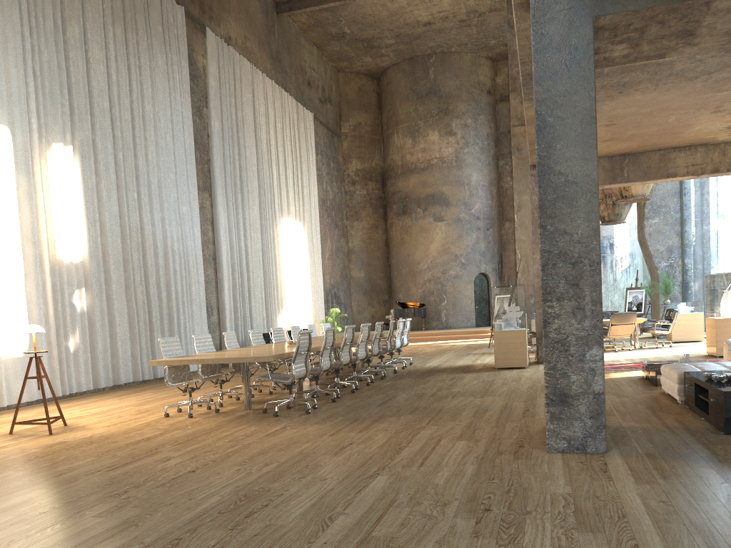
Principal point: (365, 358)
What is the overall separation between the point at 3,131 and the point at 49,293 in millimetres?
2580

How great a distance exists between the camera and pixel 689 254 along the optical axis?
24.6 metres

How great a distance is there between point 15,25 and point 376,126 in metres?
19.4

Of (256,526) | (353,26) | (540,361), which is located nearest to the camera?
(256,526)

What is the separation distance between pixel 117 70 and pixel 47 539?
38.1 feet

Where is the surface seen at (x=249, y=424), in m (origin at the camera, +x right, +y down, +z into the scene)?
(-1.32, 0.75, 7.13)

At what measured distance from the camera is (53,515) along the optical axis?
159 inches

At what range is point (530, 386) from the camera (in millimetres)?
9050

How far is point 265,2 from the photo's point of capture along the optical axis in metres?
19.9

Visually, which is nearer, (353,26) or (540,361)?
(540,361)

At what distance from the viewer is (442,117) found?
84.1 feet

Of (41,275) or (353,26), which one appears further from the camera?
(353,26)

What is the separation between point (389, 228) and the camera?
28.0m

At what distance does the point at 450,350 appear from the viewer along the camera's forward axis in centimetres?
1776

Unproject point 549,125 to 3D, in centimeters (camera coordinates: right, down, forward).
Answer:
(140, -178, 477)

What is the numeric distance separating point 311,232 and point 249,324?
6332mm

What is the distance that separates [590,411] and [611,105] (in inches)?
224

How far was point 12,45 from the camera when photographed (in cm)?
1000

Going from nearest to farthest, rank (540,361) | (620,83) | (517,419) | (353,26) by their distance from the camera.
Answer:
(517,419), (620,83), (540,361), (353,26)

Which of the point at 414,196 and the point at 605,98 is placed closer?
the point at 605,98

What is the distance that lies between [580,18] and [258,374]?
405 inches

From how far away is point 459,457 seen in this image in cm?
498

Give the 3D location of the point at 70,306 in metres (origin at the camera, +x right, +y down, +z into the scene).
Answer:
(-5.19, -0.92, 11.04)
